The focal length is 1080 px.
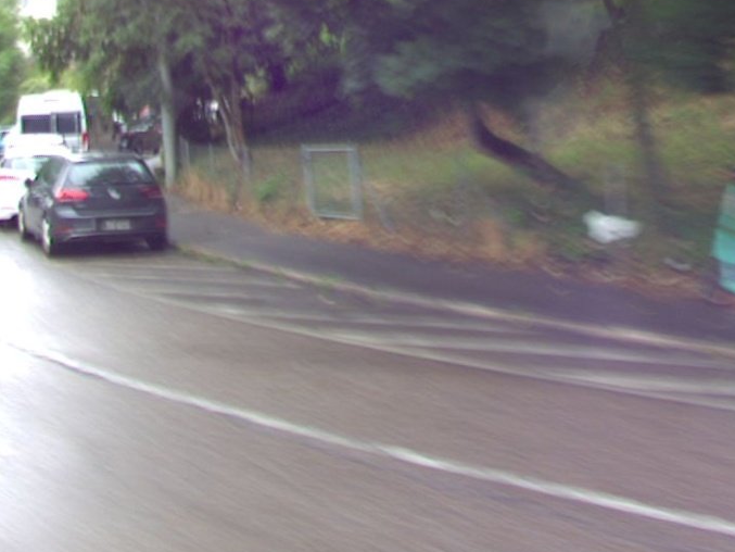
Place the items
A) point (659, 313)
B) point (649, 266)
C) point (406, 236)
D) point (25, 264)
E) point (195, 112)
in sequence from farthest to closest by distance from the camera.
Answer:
point (195, 112) > point (25, 264) > point (406, 236) > point (649, 266) > point (659, 313)

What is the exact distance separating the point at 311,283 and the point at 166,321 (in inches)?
96.1

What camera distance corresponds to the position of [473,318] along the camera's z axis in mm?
10408

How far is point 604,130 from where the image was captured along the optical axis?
20607 mm

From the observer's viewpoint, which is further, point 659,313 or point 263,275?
point 263,275

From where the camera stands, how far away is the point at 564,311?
416 inches

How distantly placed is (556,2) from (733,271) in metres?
3.34

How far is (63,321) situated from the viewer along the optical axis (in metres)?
11.0

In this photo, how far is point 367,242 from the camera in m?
14.9

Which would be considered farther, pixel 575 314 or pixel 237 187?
pixel 237 187

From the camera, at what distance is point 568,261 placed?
11807 mm

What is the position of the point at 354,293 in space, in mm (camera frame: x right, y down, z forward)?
(-153, 187, 11996)

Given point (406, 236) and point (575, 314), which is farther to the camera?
point (406, 236)

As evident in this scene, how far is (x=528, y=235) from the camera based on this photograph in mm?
12464

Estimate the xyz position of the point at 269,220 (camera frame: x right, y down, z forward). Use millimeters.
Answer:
(-1601, -888, 17727)

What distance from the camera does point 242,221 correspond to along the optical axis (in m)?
18.6

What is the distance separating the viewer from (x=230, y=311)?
11469mm

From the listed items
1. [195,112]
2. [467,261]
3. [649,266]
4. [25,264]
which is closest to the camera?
[649,266]

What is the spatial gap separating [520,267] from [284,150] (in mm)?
15360

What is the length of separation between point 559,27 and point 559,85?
74 cm

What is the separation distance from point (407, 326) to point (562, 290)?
183 cm

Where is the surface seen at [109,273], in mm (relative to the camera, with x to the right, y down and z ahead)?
(-3542, -46, 14880)

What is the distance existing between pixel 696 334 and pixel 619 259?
6.50 ft
